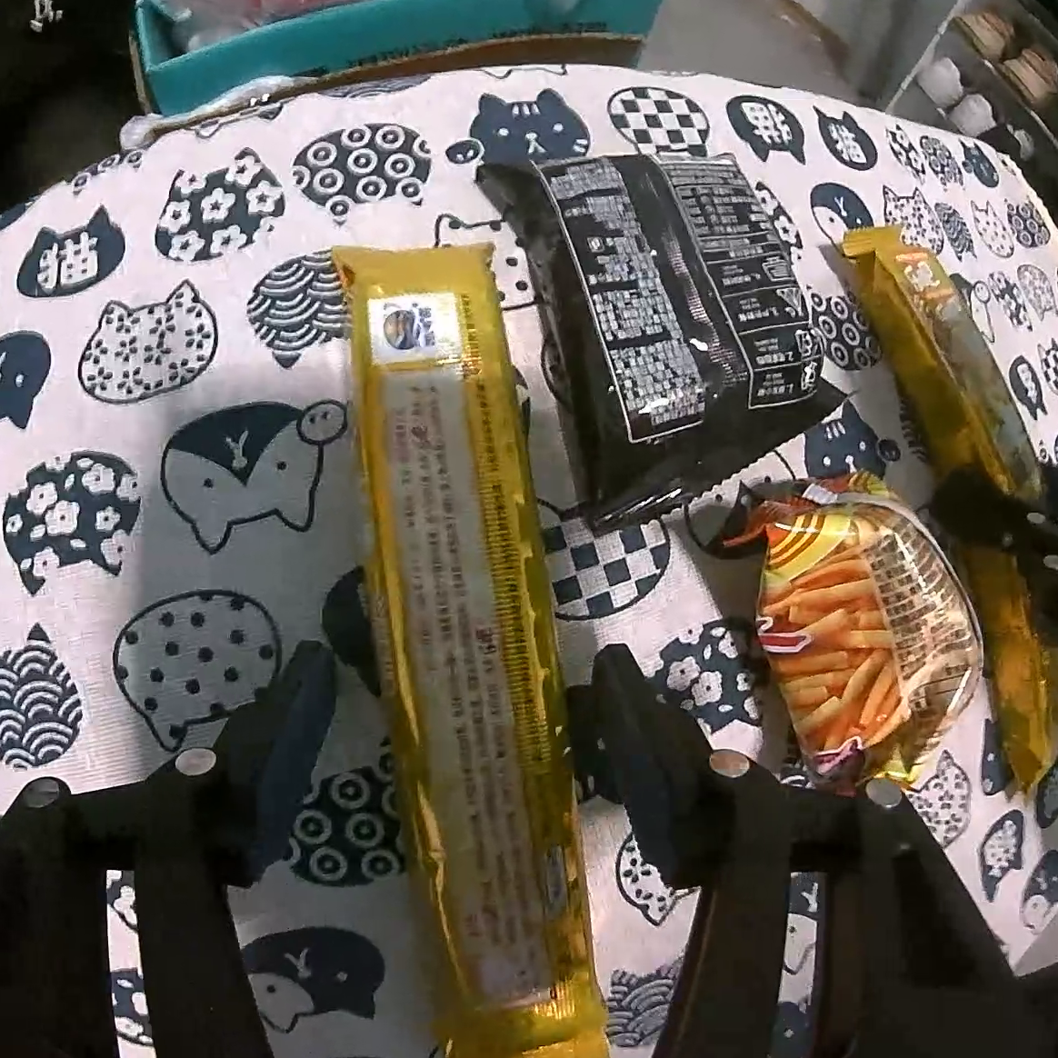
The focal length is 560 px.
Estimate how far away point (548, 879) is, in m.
0.098
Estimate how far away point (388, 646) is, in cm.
10.9
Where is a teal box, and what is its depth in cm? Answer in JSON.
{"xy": [391, 34], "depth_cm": 22.8}
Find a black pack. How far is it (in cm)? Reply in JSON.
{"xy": [673, 324], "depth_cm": 12.6}
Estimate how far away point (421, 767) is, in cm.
10.1
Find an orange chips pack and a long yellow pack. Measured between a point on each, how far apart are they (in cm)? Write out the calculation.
Orange chips pack: pixel (863, 633), depth ≈ 9.6 cm
Long yellow pack: pixel (464, 606), depth ≈ 11.2 cm
Difference across the image ≈ 8.8 cm
Depth difference = 11.2 − 9.6 = 1.6 cm
Total distance = √(difference across the image² + depth difference²) = √(8.8² + 1.6²) = 8.9 cm
